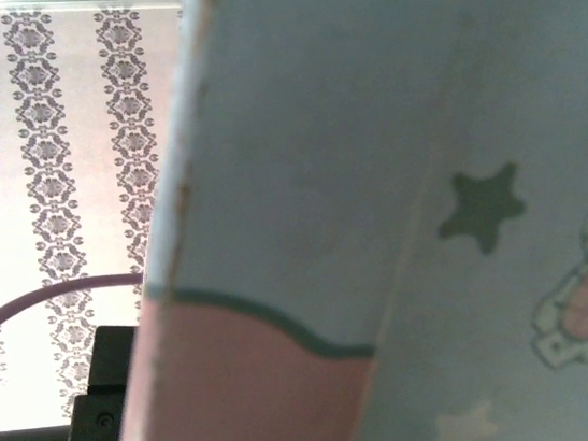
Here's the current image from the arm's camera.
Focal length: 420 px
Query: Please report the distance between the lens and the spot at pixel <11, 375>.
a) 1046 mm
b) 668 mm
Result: b
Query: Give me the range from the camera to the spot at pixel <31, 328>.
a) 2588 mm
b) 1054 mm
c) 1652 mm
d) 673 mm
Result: d
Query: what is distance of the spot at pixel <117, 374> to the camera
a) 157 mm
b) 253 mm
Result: a
